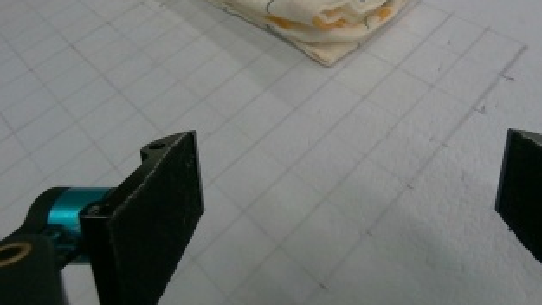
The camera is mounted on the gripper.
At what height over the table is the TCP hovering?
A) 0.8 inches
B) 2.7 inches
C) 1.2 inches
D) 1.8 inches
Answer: C
